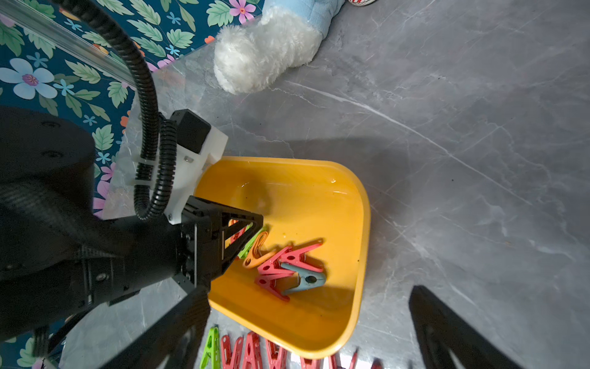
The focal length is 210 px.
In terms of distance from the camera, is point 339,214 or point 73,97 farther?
point 73,97

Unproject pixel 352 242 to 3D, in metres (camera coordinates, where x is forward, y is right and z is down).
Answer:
(0.238, 0.058, 0.067)

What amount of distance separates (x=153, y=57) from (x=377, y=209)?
707 millimetres

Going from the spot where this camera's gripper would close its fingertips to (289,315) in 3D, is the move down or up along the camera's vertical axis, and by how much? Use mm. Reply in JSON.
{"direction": "down", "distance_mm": 85}

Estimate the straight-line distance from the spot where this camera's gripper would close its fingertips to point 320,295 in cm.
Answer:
16.4

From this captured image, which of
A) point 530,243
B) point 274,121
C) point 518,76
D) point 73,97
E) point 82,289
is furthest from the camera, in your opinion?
point 73,97

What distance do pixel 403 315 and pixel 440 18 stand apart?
1.069ft

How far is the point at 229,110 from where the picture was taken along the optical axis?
1.326 ft

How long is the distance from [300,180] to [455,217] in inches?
6.74

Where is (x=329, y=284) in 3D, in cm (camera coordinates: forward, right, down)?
(23.9, 3.2, 11.2)

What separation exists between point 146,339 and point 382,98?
0.960 ft

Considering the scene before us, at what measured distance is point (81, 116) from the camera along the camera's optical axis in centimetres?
55.9

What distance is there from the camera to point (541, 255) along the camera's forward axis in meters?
0.171

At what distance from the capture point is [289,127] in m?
0.325

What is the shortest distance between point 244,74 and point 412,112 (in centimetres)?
20.1

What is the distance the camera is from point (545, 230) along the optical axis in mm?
174

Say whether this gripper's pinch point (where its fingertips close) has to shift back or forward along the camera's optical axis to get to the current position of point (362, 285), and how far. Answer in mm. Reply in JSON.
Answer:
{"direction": "forward", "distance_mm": 72}

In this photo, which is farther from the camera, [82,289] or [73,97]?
[73,97]

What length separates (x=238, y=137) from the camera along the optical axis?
37.1cm

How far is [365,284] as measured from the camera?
224 mm

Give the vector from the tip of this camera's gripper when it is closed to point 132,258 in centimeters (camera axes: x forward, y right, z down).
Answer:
(4.3, -11.4, -0.2)

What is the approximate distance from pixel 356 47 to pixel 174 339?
1.159ft

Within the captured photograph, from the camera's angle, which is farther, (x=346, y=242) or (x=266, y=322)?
(x=346, y=242)

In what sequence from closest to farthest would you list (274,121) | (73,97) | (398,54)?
(398,54) < (274,121) < (73,97)

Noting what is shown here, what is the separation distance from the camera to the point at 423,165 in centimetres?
22.7

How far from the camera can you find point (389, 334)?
204mm

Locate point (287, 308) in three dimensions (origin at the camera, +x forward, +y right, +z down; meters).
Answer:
(0.235, -0.016, 0.136)
